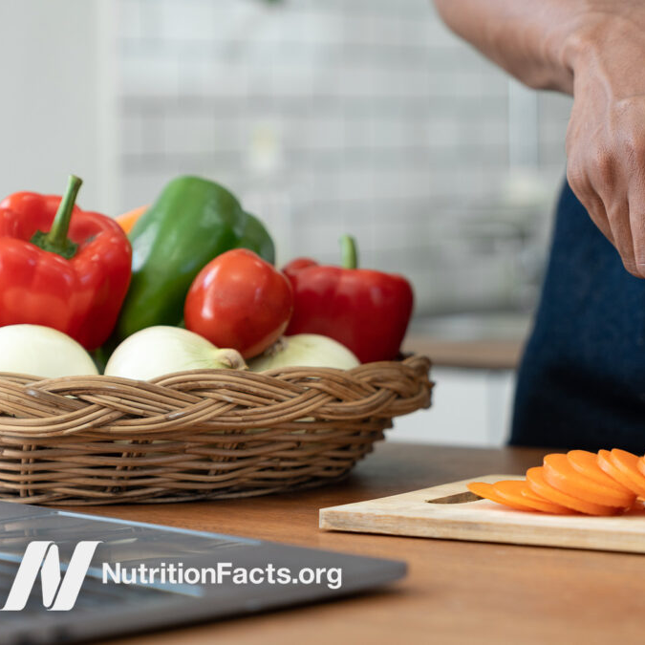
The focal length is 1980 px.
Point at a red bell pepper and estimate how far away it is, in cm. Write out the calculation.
Location: (351, 304)
Edges: (282, 271), (405, 330)
Span in pixels = √((405 − 282)² + (330 − 271)²) = 136 px
Physical span ≈ 8.2 cm
Distance from the camera = focal length × physical span ÷ span in pixels = 1980 × 8.2 ÷ 136 = 119.4 cm
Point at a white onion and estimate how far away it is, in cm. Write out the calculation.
Location: (168, 354)
Edges: (110, 357), (239, 354)
Span in pixels = √((239 − 110)² + (357 − 354)²) = 129 px
Physical span ≈ 7.0 cm
Distance from the camera = focal length × physical span ÷ span in pixels = 1980 × 7.0 ÷ 129 = 107.4 cm
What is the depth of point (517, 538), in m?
0.953
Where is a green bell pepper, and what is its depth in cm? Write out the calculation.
Location: (182, 249)
Edges: (114, 338), (231, 193)
Span in pixels = √((231 − 114)² + (338 − 193)²) = 186 px
Physical span ≈ 10.9 cm
Distance from the camera = focal length × physical span ÷ span in pixels = 1980 × 10.9 ÷ 186 = 116.0 cm
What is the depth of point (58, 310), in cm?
107.9
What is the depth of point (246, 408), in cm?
104.3
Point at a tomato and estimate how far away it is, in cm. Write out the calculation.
Location: (239, 302)
Edges: (186, 295), (291, 310)
Span in pixels = √((291 − 186)² + (310 − 295)²) = 106 px
Physical span ≈ 5.9 cm
Distance from the camera = focal length × physical span ÷ span in pixels = 1980 × 5.9 ÷ 106 = 110.2 cm
